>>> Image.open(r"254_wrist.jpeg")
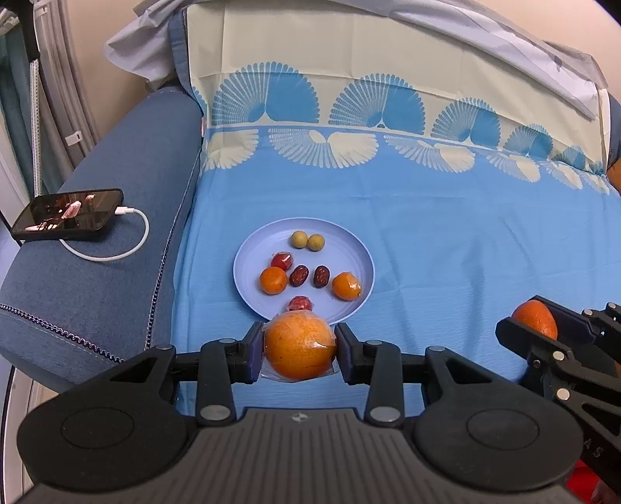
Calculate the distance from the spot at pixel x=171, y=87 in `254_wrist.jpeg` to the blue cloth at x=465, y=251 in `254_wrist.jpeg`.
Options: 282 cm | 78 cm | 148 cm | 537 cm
78 cm

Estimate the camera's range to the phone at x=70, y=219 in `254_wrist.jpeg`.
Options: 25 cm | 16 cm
25 cm

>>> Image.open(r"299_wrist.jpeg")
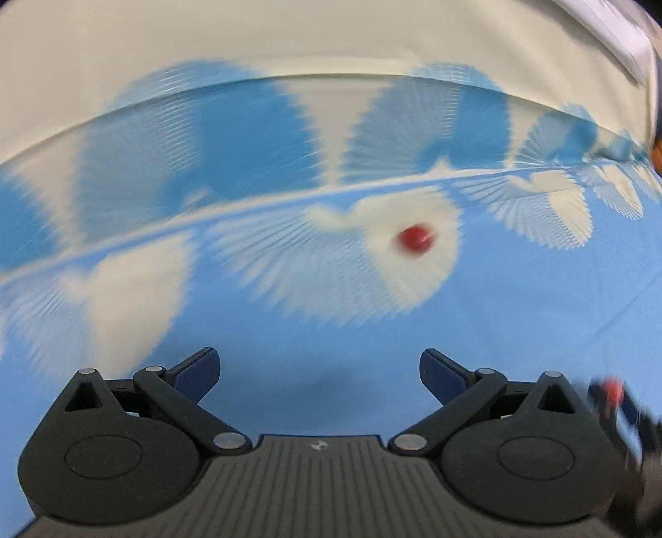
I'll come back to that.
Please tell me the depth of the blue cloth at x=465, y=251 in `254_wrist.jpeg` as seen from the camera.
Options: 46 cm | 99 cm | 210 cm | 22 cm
46 cm

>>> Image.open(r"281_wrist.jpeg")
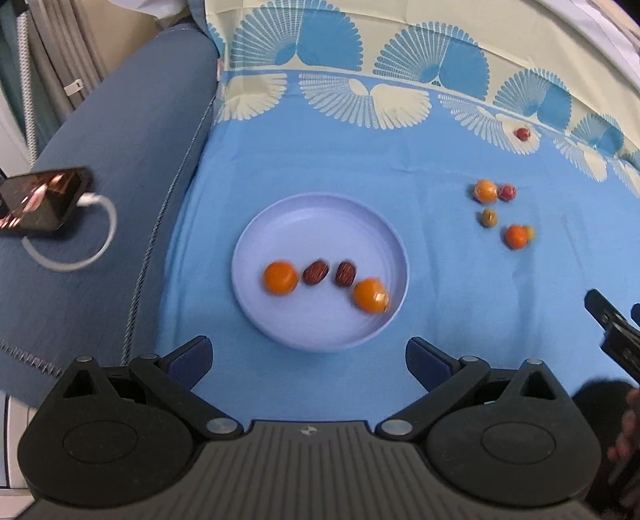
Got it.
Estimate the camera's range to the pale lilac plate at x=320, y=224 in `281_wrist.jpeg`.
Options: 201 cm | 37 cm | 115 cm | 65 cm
37 cm

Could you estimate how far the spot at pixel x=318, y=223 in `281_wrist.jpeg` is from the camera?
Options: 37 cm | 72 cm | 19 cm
37 cm

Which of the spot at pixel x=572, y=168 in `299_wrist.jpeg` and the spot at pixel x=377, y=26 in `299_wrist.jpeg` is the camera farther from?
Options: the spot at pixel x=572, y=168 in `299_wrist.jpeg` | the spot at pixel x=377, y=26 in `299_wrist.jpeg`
the spot at pixel x=572, y=168 in `299_wrist.jpeg`

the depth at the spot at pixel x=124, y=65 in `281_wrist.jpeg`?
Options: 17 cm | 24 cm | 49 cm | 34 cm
34 cm

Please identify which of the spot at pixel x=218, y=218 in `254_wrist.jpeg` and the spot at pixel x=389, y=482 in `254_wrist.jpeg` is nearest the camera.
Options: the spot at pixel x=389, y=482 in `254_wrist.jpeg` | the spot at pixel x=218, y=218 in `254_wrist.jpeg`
the spot at pixel x=389, y=482 in `254_wrist.jpeg`

